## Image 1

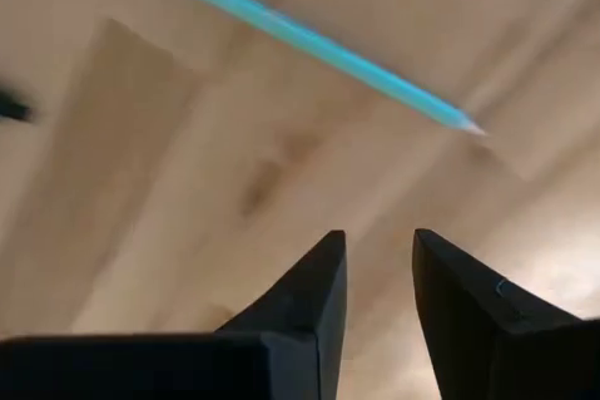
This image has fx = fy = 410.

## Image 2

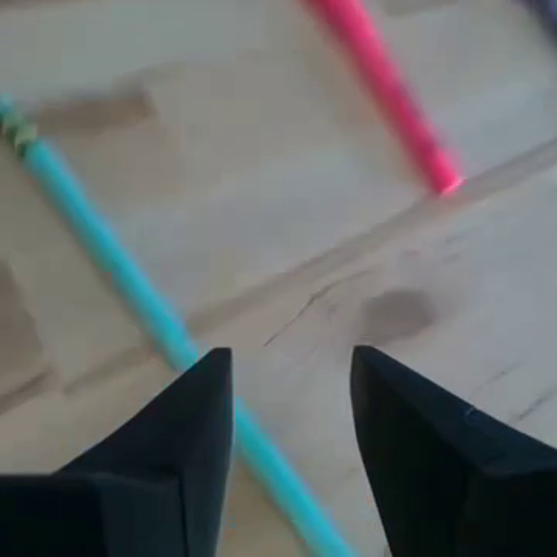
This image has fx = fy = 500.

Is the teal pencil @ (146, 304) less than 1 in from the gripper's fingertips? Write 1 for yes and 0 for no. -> 0
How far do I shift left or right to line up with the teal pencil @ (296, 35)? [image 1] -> left by 1.0 in
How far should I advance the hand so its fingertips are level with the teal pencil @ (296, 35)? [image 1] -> 2.3 in
